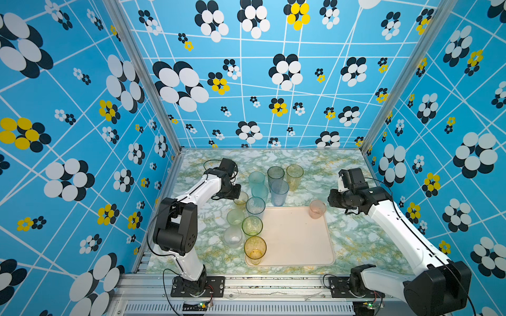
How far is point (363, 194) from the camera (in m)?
0.559
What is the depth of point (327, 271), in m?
0.792
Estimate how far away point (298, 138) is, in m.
1.216
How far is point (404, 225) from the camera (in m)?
0.474
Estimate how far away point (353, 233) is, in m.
0.887
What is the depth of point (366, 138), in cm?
118.7
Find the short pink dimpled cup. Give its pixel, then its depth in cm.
(317, 209), 94.4 cm
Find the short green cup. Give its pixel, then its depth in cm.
(235, 216), 95.5 cm
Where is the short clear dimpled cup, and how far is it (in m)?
(233, 237), 0.874 m
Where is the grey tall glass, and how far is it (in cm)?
(273, 173), 96.2 cm
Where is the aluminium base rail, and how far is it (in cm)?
(244, 295), 73.9 cm
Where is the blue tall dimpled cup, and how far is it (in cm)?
(279, 190), 95.5 cm
